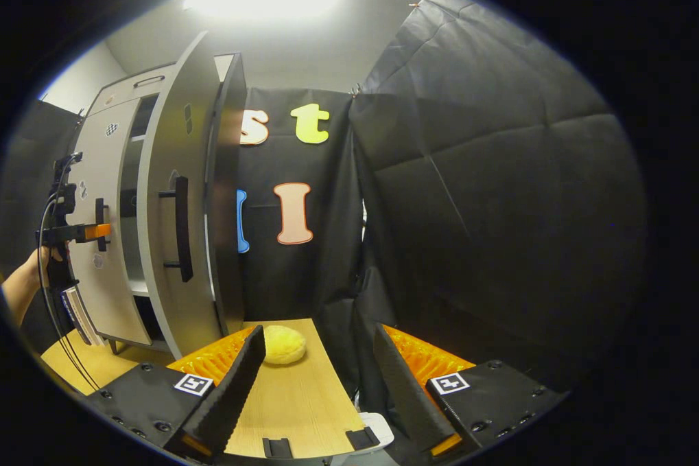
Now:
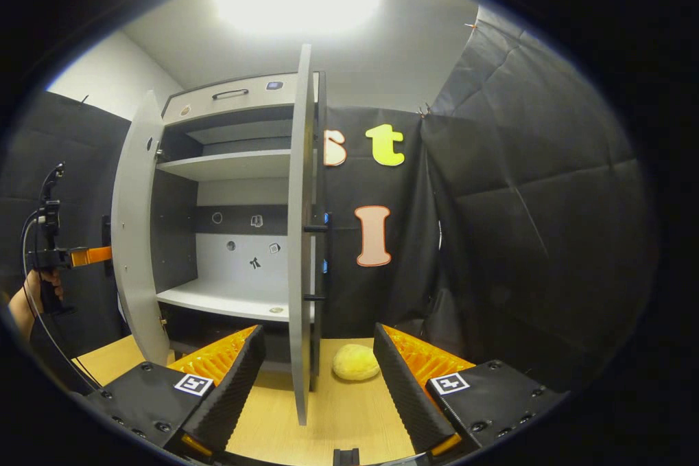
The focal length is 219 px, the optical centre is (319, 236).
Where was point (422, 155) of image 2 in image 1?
[349, 133]
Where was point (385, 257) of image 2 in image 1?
[307, 235]
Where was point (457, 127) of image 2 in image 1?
[379, 102]
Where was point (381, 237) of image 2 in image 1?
[302, 214]
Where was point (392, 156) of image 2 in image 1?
[316, 134]
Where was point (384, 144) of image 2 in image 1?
[309, 122]
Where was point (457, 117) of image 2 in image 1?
[381, 93]
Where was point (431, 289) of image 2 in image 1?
[357, 267]
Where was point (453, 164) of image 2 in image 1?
[373, 138]
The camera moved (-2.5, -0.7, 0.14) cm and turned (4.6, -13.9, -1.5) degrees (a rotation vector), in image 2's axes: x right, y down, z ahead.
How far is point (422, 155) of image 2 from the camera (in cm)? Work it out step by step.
In image 1: (349, 133)
Lens distortion: too large to triangulate
Estimated depth ≈ 19.1 cm
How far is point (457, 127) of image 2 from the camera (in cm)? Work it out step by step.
In image 1: (379, 102)
Lens distortion: too large to triangulate
Estimated depth ≈ 11.9 cm
